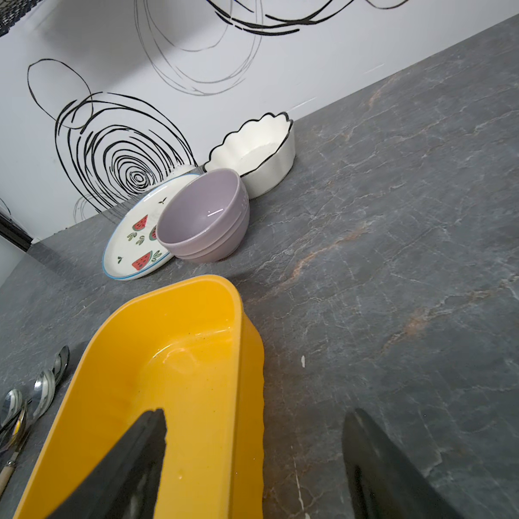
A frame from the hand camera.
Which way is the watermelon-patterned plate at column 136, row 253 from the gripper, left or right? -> left
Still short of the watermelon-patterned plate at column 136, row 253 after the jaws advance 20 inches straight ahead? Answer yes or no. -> no
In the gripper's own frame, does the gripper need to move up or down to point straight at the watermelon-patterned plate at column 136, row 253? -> down
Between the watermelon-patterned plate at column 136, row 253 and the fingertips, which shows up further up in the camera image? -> the watermelon-patterned plate at column 136, row 253
